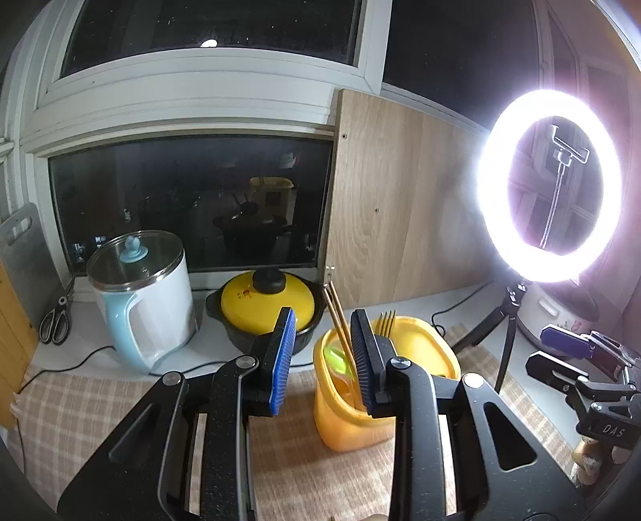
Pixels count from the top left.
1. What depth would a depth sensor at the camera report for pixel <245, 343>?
Around 32.3 cm.
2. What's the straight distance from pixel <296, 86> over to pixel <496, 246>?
Close to 37.7 cm.
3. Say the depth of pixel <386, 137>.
Close to 39.2 cm.
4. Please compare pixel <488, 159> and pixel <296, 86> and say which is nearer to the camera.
Pixel <488, 159> is closer.
